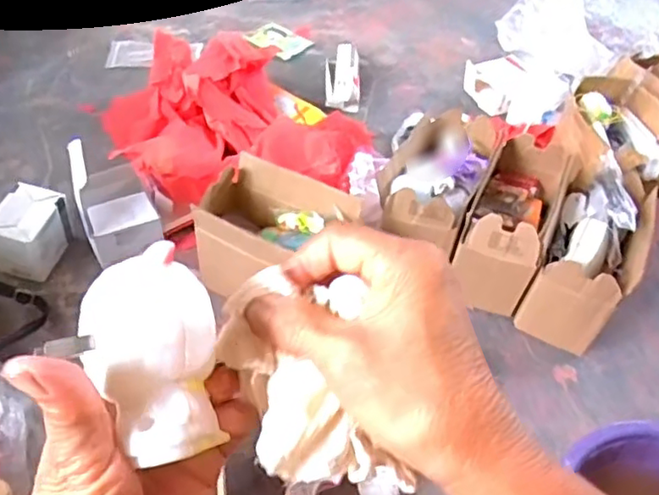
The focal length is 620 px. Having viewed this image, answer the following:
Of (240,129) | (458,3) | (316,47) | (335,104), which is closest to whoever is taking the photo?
(240,129)

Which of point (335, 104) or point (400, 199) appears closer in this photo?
point (400, 199)

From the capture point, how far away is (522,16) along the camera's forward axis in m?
1.341

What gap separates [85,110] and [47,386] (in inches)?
44.05

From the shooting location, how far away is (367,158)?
3.356 ft

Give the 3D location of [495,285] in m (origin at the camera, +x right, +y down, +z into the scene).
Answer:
(0.242, 0.055, 0.893)

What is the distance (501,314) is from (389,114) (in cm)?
49.9

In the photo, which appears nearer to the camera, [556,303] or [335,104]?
[556,303]

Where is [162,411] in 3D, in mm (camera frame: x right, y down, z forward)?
(-61, 59, 223)

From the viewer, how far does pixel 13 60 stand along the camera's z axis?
1273 mm

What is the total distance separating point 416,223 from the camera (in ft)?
2.813

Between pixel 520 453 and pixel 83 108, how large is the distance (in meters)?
1.180

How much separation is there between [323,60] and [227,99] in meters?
0.305

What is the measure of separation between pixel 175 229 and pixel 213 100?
0.265 m

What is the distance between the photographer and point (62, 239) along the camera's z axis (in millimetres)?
933

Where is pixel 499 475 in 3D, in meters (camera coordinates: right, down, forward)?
(0.059, 0.079, 0.213)

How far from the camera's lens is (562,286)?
821 millimetres

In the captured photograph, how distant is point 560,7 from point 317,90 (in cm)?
56.0

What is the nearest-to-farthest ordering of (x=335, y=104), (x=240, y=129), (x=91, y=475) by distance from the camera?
1. (x=91, y=475)
2. (x=240, y=129)
3. (x=335, y=104)

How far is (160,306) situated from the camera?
226mm

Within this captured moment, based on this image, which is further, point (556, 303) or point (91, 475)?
point (556, 303)

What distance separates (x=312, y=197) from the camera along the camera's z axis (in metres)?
0.832

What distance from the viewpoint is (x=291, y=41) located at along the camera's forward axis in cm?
135.3
